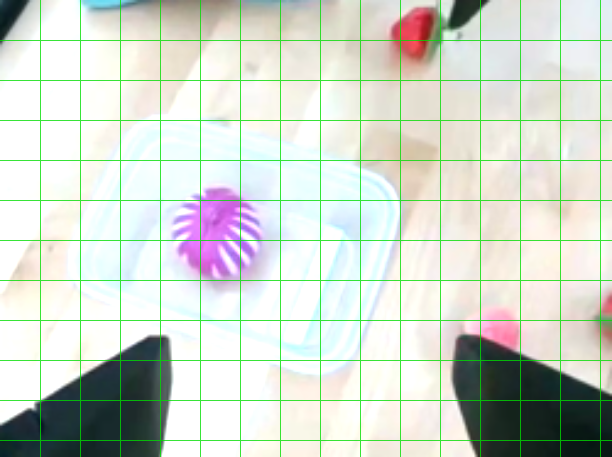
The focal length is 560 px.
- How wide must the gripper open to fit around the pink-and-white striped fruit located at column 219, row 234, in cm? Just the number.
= 5.5
